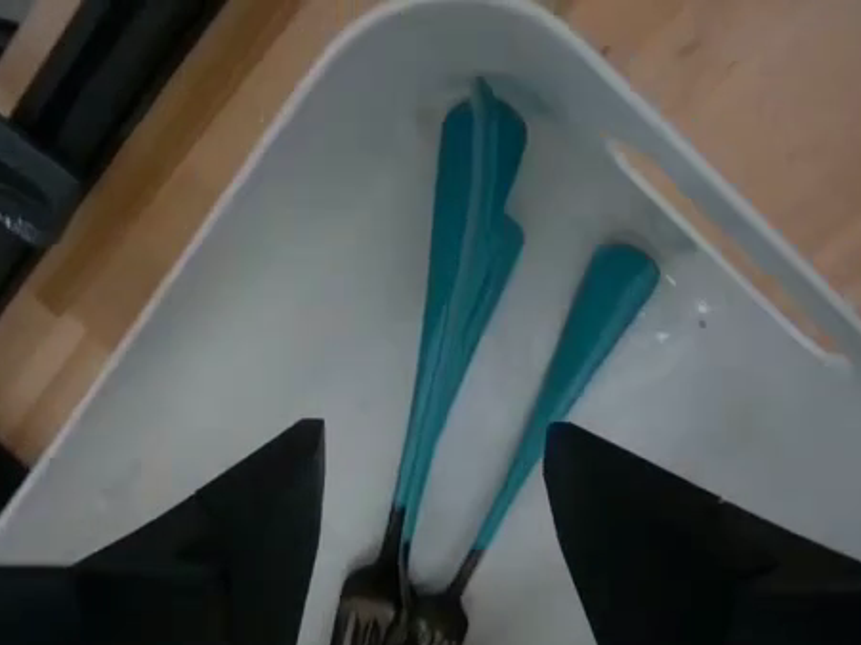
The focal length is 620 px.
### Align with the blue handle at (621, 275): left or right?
Right.

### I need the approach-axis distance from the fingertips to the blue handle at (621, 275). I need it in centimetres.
6.2 centimetres.

